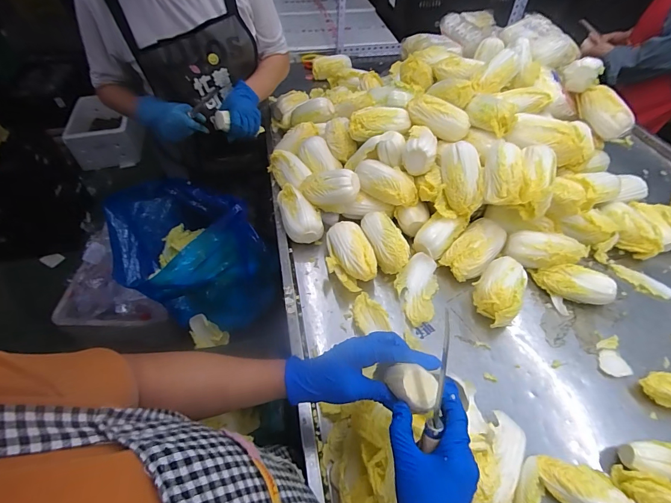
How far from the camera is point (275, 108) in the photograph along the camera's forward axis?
3.546 ft

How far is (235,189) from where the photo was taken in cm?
112.3

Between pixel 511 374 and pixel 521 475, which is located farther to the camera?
pixel 511 374

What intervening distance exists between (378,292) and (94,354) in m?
0.48

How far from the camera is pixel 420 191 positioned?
0.74 metres

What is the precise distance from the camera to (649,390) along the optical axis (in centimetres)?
54.9

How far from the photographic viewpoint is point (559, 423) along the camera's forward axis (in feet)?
1.76

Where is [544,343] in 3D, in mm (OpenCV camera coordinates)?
(373, 164, 623)

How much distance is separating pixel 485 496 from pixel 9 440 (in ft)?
1.58

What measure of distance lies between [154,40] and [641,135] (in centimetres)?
136.1

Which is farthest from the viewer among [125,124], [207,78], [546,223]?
[125,124]

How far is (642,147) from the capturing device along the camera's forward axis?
1050 mm

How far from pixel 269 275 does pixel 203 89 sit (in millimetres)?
499

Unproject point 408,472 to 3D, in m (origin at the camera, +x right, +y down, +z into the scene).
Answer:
(0.066, 0.198, 0.313)

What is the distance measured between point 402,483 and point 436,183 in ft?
1.82

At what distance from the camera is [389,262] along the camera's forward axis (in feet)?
2.23

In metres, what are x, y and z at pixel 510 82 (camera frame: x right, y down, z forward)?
(0.451, -0.435, 0.900)

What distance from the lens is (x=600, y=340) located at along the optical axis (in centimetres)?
62.5

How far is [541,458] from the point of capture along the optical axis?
48.4 cm

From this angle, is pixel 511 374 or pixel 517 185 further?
pixel 517 185

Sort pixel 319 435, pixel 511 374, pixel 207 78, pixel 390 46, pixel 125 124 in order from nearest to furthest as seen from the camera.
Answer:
pixel 319 435
pixel 511 374
pixel 207 78
pixel 390 46
pixel 125 124

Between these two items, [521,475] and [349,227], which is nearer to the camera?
[521,475]

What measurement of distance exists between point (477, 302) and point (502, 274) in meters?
0.07
